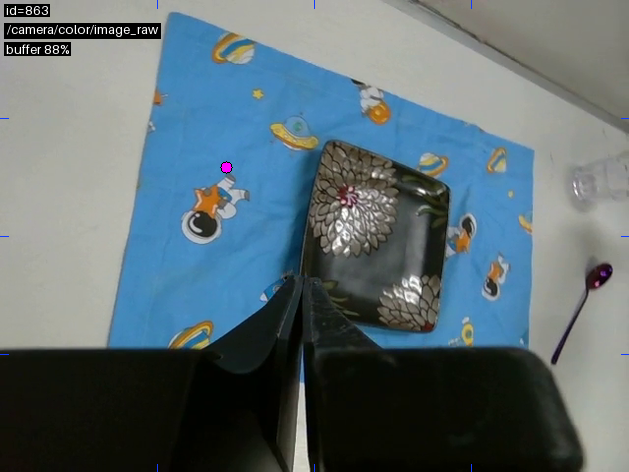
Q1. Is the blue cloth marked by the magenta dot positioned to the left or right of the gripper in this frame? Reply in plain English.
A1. With respect to the fingers, the blue cloth marked by the magenta dot is located on the left.

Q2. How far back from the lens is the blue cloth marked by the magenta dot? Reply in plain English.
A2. Judging by eye, the blue cloth marked by the magenta dot is 390 millimeters from the camera.

